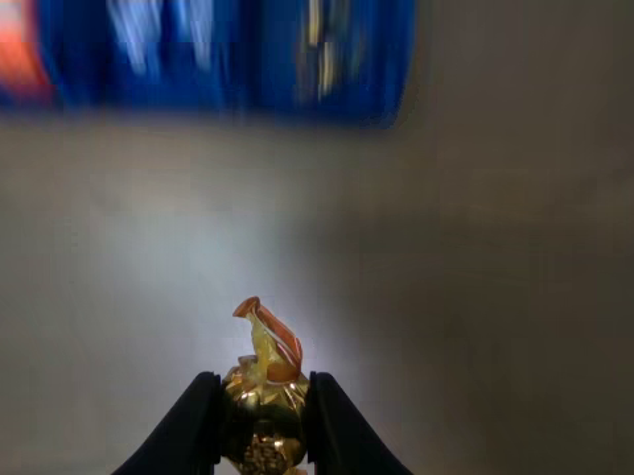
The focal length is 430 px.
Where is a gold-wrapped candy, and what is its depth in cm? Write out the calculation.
Location: (264, 441)
Endpoints: (223, 385), (308, 387)
Span in pixels = sqrt((308 - 223)^2 + (387 - 385)^2) = 85 px
Physical span: about 1.7 cm
Depth = focal length * physical span / span in pixels = 430 * 1.7 / 85 = 8.6 cm
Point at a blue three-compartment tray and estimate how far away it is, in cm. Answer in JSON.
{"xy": [308, 60], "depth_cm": 25.7}
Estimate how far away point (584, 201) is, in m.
0.28
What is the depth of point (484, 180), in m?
0.29
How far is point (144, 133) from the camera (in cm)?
29.9
